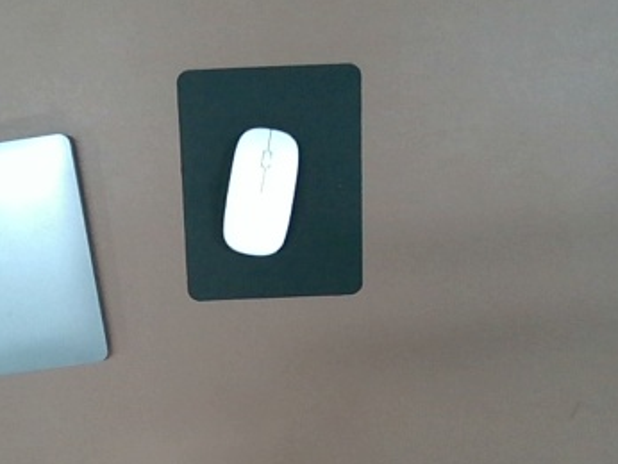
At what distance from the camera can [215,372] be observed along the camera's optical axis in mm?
654

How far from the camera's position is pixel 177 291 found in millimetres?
642

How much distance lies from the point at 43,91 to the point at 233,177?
186mm

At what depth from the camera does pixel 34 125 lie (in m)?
0.613

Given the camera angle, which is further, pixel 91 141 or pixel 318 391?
pixel 318 391

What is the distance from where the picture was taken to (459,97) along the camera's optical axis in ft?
2.161

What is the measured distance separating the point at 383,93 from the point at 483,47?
0.318ft

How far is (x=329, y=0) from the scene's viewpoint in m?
0.636

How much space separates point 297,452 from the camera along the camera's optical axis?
2.203ft

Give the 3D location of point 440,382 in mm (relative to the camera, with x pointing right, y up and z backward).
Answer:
(127, -148, -682)

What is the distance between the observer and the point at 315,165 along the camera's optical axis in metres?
0.647

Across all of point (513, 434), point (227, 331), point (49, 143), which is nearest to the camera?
point (49, 143)

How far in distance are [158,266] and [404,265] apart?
23.2cm

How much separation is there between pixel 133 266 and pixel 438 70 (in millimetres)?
329

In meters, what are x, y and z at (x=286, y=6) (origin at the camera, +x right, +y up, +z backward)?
(-0.022, 0.196, -0.632)

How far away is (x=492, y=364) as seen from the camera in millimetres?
687

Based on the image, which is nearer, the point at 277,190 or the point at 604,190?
the point at 277,190

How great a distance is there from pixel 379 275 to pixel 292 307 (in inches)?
3.45

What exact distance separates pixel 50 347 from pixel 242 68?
31.1 cm

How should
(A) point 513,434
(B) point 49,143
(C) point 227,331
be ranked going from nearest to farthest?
(B) point 49,143 < (C) point 227,331 < (A) point 513,434

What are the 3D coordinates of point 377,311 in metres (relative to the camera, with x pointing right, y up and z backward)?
(0.064, -0.077, -0.668)

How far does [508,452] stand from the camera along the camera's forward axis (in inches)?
27.49
